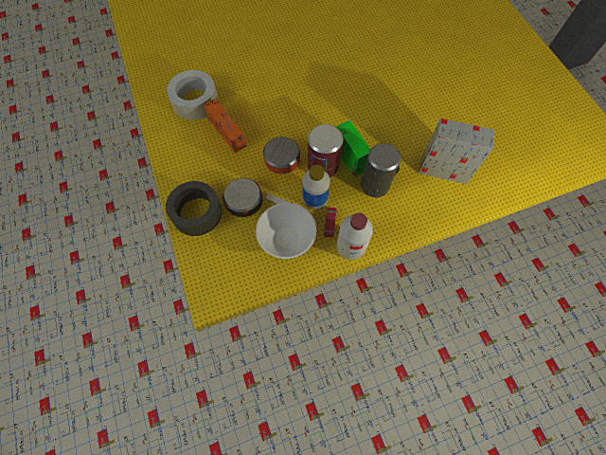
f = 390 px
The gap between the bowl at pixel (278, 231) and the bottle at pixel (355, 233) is 5 cm.
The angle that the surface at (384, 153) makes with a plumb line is 90 degrees.
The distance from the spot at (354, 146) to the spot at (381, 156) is 9 cm.
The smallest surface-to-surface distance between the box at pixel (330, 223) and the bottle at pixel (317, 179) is 1 cm.
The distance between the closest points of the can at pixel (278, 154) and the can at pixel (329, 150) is 2 cm.
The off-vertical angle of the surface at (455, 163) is 0 degrees.
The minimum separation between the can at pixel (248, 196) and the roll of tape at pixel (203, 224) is 1 cm.
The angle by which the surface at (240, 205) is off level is 3 degrees.
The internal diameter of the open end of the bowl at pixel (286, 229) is 12 cm.
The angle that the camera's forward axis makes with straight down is 23 degrees.
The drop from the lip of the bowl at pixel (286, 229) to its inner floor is 4 cm.
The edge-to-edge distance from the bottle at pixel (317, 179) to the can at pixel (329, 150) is 2 cm.
